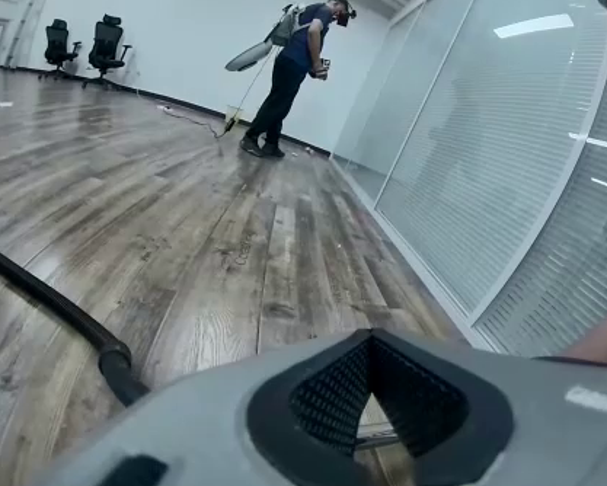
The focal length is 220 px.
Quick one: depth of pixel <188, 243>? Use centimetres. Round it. Pixel <188, 243> sits about 66 centimetres away.
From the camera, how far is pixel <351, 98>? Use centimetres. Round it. About 301 centimetres from the camera.
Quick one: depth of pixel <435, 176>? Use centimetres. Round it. Depth: 99 centimetres.
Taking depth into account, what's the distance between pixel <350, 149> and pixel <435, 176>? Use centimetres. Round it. Roughly 177 centimetres.
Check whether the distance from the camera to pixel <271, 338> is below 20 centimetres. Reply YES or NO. NO.
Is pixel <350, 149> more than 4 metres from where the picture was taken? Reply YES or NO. NO.
